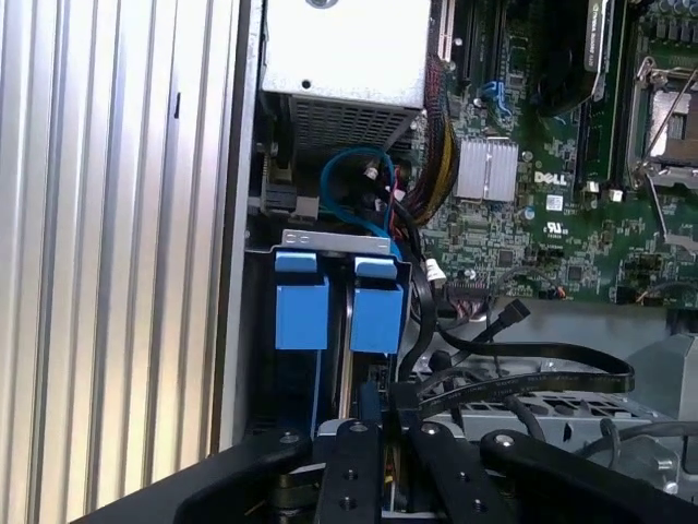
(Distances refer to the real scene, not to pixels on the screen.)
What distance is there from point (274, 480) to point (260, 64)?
0.138 m

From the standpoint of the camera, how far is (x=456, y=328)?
0.319m

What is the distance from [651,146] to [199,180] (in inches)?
13.13

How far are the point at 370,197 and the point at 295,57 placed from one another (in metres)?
0.098

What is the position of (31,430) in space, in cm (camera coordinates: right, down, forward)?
(-22.9, 11.7, 30.6)

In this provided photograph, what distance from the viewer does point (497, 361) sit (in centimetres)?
33.1

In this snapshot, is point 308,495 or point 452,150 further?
point 452,150

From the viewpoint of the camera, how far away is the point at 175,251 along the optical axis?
31.5cm

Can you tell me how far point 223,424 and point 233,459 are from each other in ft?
0.222

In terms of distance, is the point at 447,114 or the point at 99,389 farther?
the point at 99,389

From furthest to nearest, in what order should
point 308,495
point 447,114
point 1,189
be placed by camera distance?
point 1,189 → point 447,114 → point 308,495

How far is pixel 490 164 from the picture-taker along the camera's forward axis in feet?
1.018

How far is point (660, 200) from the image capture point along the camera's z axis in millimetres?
335

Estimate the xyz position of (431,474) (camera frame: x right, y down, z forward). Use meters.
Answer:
(0.018, 0.045, 0.093)

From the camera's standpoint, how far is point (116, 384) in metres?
0.312

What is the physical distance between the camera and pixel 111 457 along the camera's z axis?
1.030ft

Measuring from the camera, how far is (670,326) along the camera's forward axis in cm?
35.7

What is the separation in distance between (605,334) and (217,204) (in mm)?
327

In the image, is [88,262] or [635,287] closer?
[88,262]

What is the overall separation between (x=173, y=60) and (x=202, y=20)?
3.7 cm

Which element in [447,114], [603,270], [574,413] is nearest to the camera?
[447,114]

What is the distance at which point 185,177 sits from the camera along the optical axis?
31.5 cm

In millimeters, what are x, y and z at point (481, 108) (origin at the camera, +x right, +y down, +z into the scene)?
(96, -116, 314)
